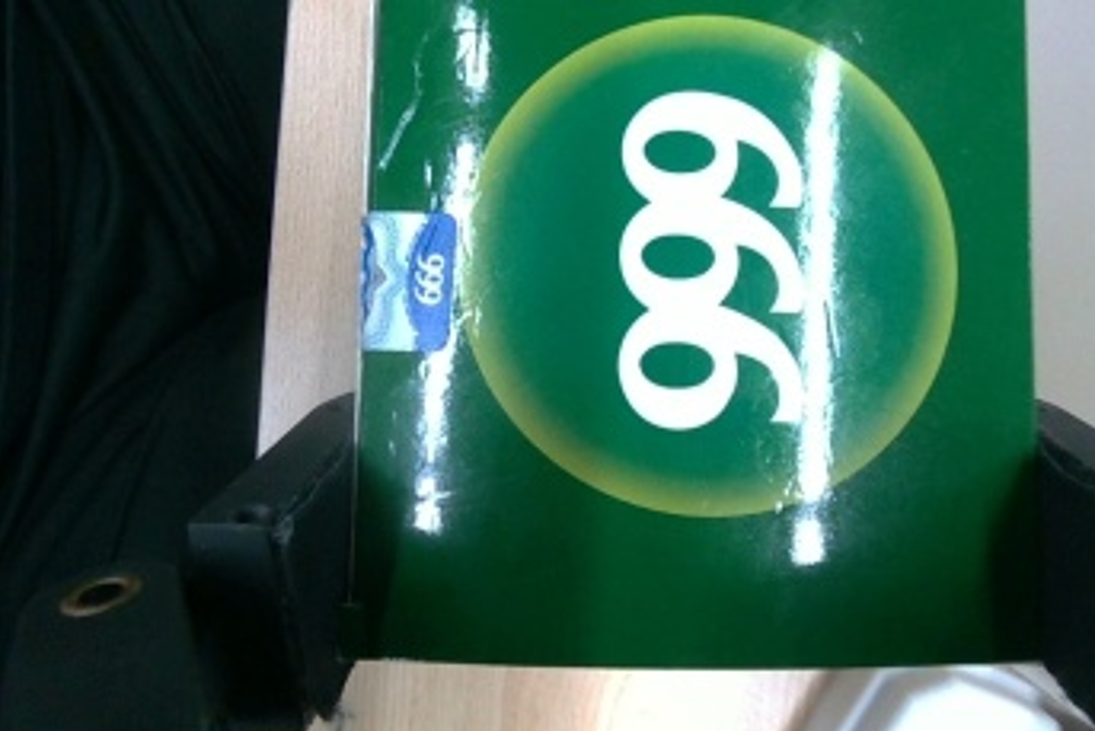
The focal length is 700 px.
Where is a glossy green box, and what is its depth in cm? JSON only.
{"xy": [700, 432], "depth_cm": 8.0}
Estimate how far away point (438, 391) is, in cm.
8.0
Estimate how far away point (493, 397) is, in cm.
8.0
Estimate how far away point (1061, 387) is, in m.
0.232
